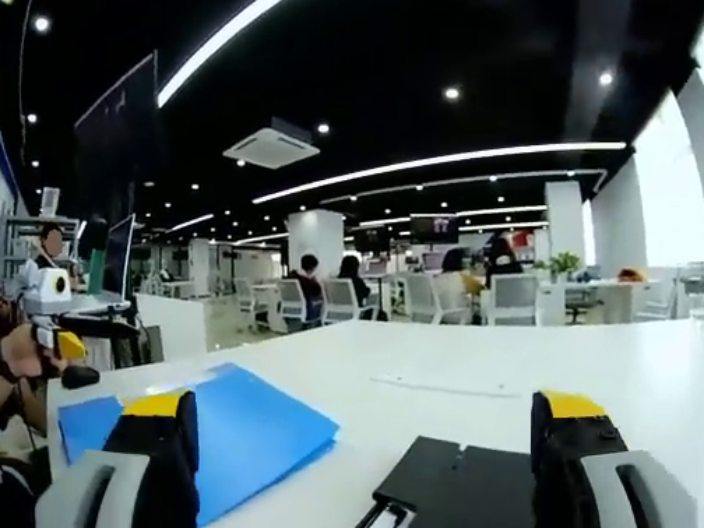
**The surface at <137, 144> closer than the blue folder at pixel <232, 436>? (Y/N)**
N

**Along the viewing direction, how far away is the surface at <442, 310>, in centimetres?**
282.1

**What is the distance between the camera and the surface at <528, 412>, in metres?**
0.340

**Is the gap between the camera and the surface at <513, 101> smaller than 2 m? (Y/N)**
N

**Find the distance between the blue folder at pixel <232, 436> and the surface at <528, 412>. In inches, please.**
16.0

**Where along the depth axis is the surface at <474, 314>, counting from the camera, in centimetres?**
285.4

